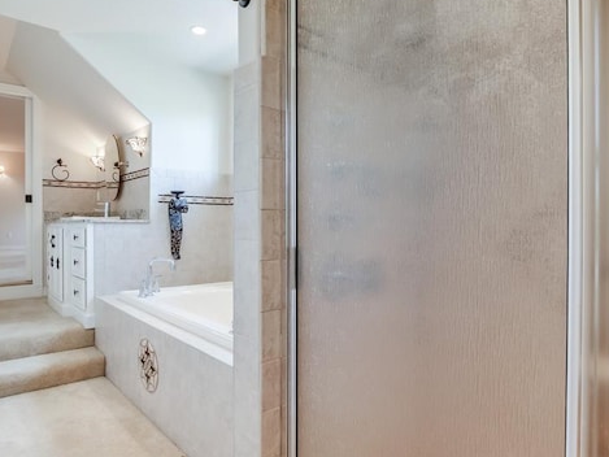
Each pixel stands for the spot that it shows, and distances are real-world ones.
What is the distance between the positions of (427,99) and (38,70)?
4.50 m

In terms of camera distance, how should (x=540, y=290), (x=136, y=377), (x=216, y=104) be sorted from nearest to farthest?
(x=540, y=290) < (x=136, y=377) < (x=216, y=104)

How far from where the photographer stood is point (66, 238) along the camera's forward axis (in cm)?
374

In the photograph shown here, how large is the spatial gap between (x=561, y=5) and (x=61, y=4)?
129 inches

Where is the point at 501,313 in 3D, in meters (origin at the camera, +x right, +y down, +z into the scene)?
(0.37, 0.16, 0.76)

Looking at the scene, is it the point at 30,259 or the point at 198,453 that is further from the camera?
the point at 30,259

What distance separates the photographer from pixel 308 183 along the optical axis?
119 cm

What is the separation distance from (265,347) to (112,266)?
2764mm

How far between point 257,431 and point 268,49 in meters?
1.22

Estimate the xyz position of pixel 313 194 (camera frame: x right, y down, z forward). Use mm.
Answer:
(26, -105, 1180)

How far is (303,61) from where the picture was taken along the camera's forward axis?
1.20 meters

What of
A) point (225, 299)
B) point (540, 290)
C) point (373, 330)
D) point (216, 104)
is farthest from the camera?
point (216, 104)

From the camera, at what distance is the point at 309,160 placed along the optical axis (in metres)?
1.19

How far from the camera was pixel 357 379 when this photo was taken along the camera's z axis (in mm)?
1049

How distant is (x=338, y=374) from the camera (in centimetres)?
111

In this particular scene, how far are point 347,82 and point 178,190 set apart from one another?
10.5 feet

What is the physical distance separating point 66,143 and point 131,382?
3.46 meters

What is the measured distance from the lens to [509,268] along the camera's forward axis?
0.75 m

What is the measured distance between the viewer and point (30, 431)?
222 centimetres

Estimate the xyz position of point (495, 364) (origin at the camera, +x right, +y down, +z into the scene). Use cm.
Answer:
(37, 26, 78)

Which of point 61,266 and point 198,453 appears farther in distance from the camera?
point 61,266

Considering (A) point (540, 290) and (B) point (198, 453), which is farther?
(B) point (198, 453)

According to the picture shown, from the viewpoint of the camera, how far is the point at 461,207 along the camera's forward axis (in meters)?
0.81
